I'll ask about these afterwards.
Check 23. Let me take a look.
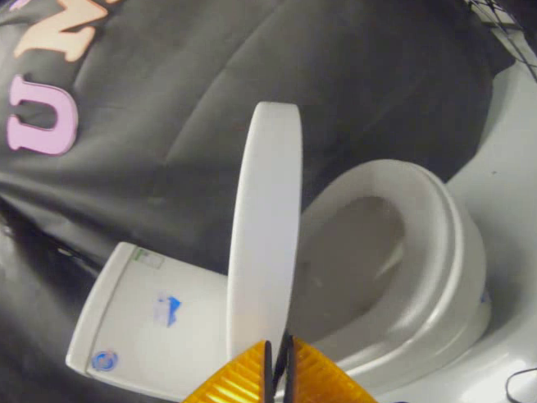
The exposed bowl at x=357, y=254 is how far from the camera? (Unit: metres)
about 0.423 m

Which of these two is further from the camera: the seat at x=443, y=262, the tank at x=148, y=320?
the tank

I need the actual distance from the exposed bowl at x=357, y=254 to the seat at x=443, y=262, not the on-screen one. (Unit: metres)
about 0.220 m

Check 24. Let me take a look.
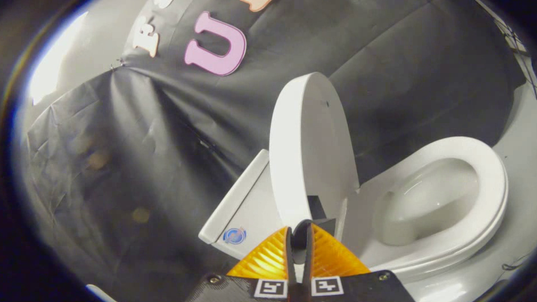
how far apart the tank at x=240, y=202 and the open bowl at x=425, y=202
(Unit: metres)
about 0.467 m

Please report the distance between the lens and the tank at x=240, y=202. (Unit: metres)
about 0.405 m

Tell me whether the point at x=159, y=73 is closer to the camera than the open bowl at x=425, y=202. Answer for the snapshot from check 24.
nope

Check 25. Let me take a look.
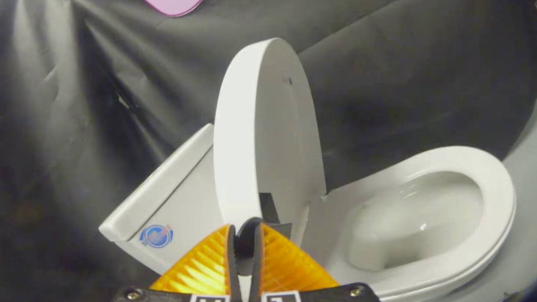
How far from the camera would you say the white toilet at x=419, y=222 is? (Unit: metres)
about 0.427 m

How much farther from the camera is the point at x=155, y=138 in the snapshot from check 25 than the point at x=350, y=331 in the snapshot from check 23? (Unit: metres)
0.459 m

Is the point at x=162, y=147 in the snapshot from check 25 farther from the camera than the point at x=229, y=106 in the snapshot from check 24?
nope

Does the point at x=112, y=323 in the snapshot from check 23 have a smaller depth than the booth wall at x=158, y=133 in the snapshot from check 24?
yep

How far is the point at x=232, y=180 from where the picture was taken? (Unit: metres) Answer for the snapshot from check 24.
about 0.789 m

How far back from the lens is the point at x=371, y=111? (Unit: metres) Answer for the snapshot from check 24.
about 0.575 m

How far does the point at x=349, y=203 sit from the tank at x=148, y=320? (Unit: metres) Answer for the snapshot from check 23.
about 0.425 m

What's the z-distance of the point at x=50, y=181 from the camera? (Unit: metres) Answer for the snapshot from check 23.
about 0.724 m

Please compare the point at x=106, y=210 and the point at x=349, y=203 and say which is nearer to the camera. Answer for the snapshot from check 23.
the point at x=349, y=203

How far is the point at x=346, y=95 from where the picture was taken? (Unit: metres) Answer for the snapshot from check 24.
about 0.585 m

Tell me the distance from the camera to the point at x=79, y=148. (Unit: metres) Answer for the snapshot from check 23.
about 0.664 m

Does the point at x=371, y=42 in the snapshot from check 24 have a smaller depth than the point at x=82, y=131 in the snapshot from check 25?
yep

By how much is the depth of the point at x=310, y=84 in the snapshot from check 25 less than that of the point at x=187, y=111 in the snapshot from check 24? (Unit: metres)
0.205 m

